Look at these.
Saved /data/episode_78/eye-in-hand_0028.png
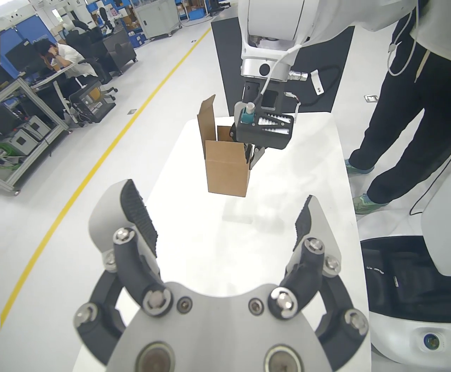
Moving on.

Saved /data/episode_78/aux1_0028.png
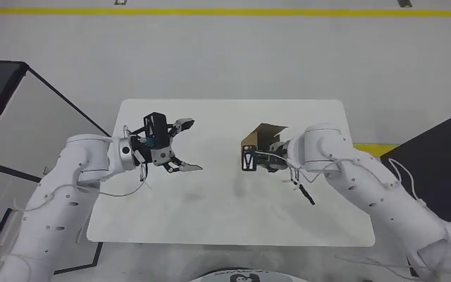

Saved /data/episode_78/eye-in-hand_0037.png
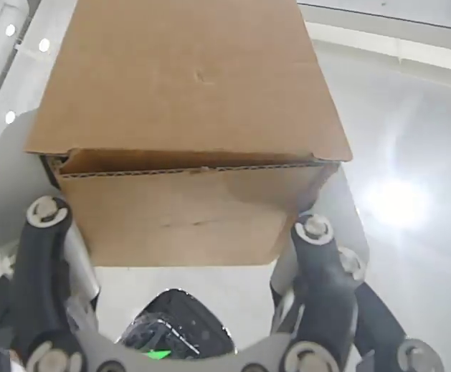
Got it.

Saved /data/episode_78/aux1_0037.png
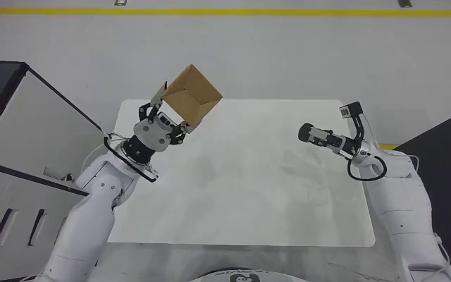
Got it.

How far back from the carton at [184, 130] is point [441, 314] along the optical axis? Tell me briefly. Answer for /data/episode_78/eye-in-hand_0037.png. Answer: Just about 391.7 cm.
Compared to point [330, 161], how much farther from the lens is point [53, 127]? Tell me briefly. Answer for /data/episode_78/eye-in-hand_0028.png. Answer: Depth difference is 189.2 cm.
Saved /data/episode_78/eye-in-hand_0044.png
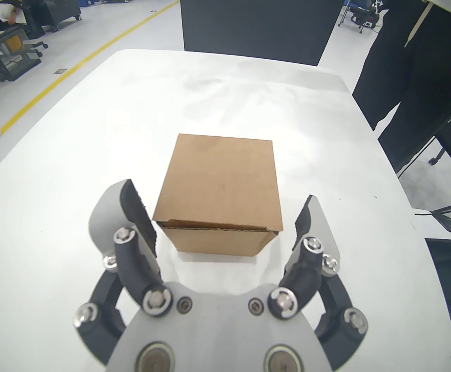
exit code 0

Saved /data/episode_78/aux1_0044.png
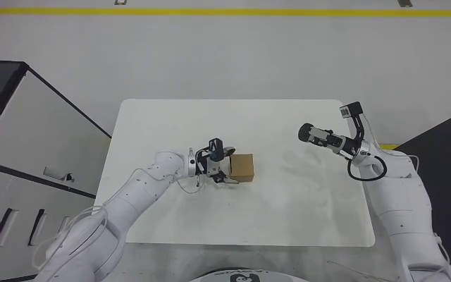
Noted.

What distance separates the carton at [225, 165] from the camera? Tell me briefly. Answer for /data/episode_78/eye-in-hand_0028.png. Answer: Estimated at 31.6 cm.
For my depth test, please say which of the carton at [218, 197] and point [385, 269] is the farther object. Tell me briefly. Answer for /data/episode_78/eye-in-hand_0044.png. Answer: Point [385, 269] is the more distant one.
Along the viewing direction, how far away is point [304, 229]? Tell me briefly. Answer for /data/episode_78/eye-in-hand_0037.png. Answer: I'd estimate 9.6 cm.
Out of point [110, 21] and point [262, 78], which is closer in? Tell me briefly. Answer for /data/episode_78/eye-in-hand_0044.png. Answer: Point [262, 78] is the nearer one.
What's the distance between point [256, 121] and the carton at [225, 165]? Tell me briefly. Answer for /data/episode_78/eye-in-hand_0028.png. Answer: Roughly 12.0 cm in a straight line.
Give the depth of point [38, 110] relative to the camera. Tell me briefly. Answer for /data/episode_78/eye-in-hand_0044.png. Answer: Around 132.1 cm.
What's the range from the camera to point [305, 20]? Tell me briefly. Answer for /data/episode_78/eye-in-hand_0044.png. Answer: Point [305, 20] sits about 71.7 cm away.
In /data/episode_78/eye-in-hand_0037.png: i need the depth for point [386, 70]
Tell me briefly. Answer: Looks like 491.3 cm.
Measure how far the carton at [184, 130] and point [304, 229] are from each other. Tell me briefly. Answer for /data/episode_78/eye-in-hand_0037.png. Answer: About 4.1 cm.
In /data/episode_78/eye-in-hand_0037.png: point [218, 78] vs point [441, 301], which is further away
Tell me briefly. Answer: Looks like point [441, 301].
